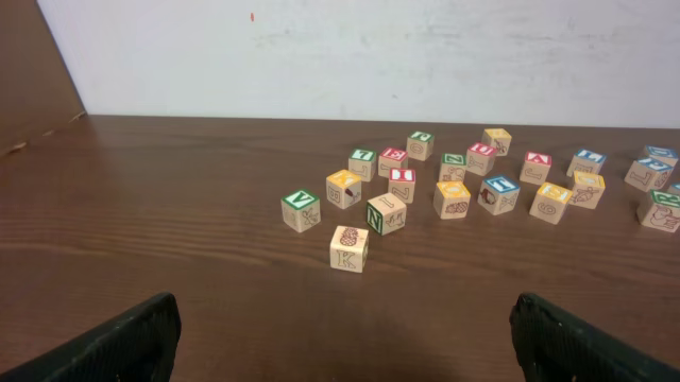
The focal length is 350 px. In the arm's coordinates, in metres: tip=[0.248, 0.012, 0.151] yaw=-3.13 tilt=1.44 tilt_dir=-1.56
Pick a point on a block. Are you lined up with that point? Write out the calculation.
Block: pixel (351, 238)
Spot straight below the gripper: below the picture
Offset right in the picture: about 0.009 m
Offset up in the picture: about 0.179 m
Picture right, in the arm's axes = (cos(yaw), sin(yaw)) = (cos(-3.13), sin(-3.13)) = (-1.000, -0.012)
Picture up, in the arm's axes = (-sin(yaw), cos(yaw)) = (0.012, -1.000)
Move = offset right * picture right + offset up * picture up = 0.009 * (-1.000, -0.012) + 0.179 * (0.012, -1.000) = (-0.007, -0.179) m
Goal = tip + move = (0.248, 0.012) + (-0.007, -0.179) = (0.241, -0.167) m
Length of the move = sqrt((-0.007)^2 + (-0.179)^2) = 0.179 m
Lined up (within 0.02 m)? 0.179 >= 0.02, so no
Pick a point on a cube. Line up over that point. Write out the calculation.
Cube: pixel (386, 208)
Spot straight below the gripper: below the picture
Offset right in the picture: about 0.046 m
Offset up in the picture: about 0.222 m
Picture right, in the arm's axes = (cos(yaw), sin(yaw)) = (cos(-3.13), sin(-3.13)) = (-1.000, -0.012)
Picture up, in the arm's axes = (-sin(yaw), cos(yaw)) = (0.012, -1.000)
Move = offset right * picture right + offset up * picture up = 0.046 * (-1.000, -0.012) + 0.222 * (0.012, -1.000) = (-0.043, -0.223) m
Goal = tip + move = (0.248, 0.012) + (-0.043, -0.223) = (0.205, -0.211) m
Length of the move = sqrt((-0.043)^2 + (-0.223)^2) = 0.227 m
Lined up to begin with (within 0.02 m)? 0.227 >= 0.02, so no
